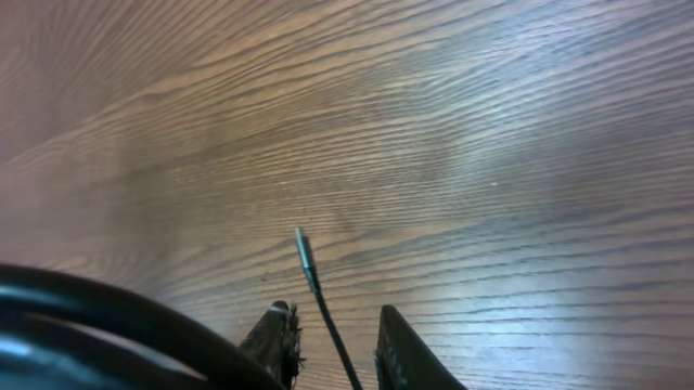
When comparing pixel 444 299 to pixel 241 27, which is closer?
pixel 444 299

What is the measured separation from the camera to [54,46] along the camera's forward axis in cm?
40.1

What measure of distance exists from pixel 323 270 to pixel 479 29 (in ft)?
0.66

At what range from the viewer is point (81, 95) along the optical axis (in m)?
0.40

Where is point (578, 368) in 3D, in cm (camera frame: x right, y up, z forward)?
(14.1, -10.5, 20.9)

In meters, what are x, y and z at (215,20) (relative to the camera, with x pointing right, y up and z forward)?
(-0.104, 0.140, 0.281)

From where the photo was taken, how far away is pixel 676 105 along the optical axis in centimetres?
16.3

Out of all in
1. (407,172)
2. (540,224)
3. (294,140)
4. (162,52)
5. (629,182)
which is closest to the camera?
(629,182)

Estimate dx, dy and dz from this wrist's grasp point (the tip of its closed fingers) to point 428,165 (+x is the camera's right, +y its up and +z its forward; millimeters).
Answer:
(54, 53, 130)

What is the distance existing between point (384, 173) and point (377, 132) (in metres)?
0.03

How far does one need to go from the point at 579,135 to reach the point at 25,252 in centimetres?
77.3

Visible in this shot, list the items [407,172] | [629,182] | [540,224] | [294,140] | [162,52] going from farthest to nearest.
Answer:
[162,52]
[294,140]
[407,172]
[540,224]
[629,182]

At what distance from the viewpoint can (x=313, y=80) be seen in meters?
0.25

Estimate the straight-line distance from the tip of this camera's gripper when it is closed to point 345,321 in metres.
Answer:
0.20

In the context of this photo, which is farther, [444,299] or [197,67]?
[197,67]

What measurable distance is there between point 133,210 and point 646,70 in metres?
0.46

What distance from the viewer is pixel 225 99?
0.965 ft

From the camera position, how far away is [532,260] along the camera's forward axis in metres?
0.21

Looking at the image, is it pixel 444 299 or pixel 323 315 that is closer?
pixel 444 299

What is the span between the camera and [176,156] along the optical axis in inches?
13.41

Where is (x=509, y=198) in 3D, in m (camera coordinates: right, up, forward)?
(0.097, -0.003, 0.207)

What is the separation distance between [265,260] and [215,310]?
10.3 cm

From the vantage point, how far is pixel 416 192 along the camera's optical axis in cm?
23.3

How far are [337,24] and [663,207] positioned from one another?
0.21 metres

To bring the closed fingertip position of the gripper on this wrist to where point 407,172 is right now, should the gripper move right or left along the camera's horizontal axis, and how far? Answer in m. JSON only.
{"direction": "right", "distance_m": 0.042}

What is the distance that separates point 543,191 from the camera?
197 mm

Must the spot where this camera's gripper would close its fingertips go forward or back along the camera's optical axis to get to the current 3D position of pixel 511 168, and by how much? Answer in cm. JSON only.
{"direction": "forward", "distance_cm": 10.8}
